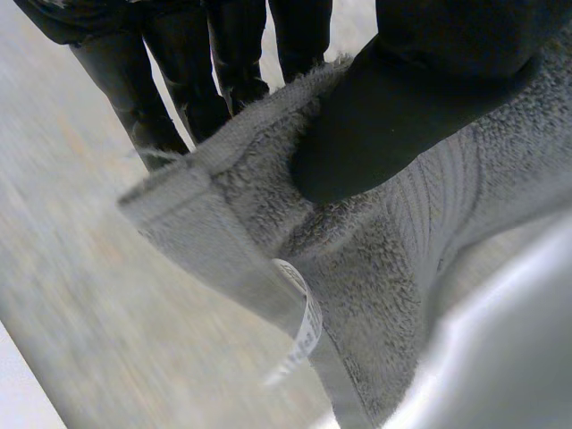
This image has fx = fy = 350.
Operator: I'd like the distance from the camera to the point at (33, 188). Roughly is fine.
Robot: around 51 centimeters
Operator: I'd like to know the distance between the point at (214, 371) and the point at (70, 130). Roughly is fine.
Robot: around 41 centimeters
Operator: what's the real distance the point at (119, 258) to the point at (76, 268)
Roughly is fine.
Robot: around 6 centimeters
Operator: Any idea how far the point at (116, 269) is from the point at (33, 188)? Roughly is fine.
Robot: around 18 centimeters
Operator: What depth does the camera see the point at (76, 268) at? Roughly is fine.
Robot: around 49 centimeters
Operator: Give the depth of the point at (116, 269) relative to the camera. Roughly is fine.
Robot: around 49 centimeters
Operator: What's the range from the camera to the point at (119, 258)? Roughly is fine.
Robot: around 49 centimeters
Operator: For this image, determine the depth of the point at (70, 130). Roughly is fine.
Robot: around 52 centimeters
